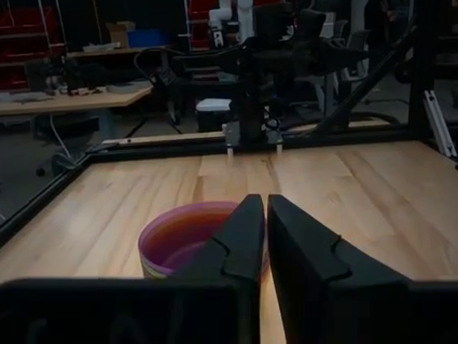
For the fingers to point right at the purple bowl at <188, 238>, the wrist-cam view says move down.
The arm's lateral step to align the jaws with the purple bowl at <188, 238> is 65 millimetres to the left.
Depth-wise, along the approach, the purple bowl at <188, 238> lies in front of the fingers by 221 millimetres.
